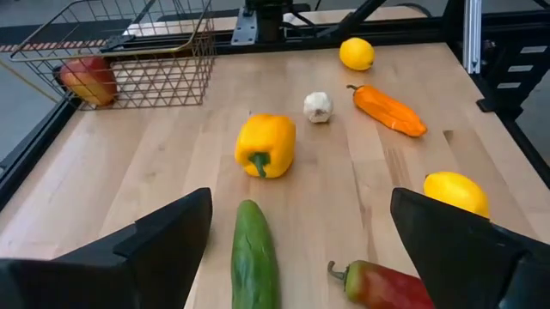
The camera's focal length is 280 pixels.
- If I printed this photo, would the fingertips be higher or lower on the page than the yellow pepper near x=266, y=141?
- Lower
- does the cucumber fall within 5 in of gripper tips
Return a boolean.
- False
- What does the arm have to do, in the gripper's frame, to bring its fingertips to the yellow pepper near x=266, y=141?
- 0.9 in to the left, then 1.6 in down, then 8.9 in forward
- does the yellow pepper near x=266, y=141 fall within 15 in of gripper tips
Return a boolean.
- True
